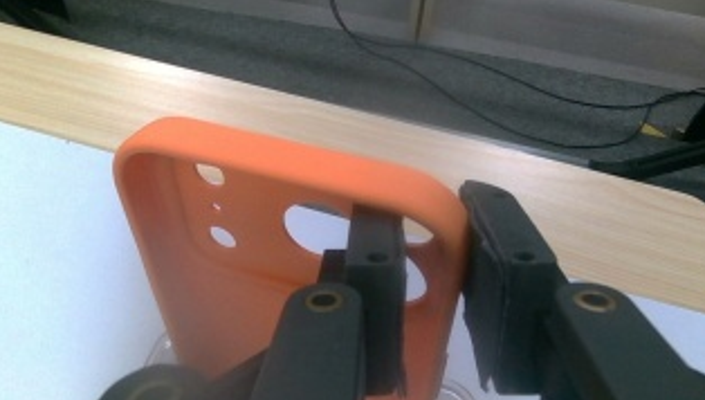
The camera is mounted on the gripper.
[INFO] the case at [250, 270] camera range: 0.13 m
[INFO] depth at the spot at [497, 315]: 0.08 m
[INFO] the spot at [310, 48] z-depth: 1.48 m
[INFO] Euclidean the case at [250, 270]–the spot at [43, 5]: 1.46 m
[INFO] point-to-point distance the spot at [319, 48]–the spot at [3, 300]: 1.35 m
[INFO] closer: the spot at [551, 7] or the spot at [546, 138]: the spot at [546, 138]
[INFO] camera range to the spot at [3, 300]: 0.23 m
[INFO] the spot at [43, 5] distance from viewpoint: 1.27 m
